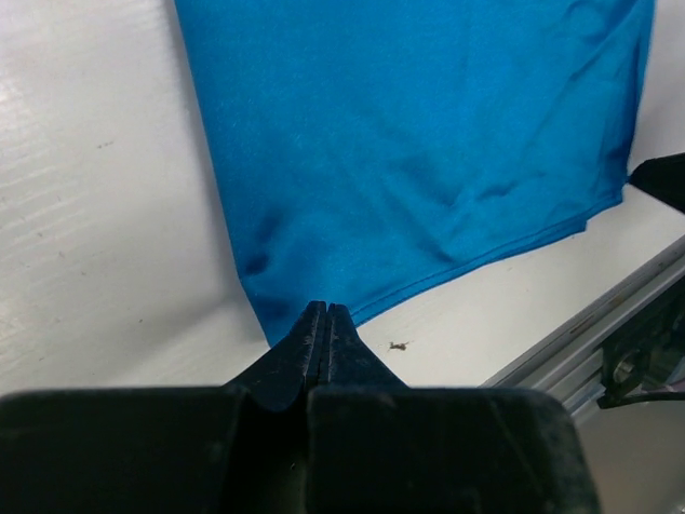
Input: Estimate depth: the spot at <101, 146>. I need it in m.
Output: 0.130 m
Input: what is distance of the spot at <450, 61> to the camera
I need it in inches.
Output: 7.1 in
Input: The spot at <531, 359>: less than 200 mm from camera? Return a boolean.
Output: False
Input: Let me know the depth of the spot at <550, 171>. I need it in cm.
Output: 23.6 cm
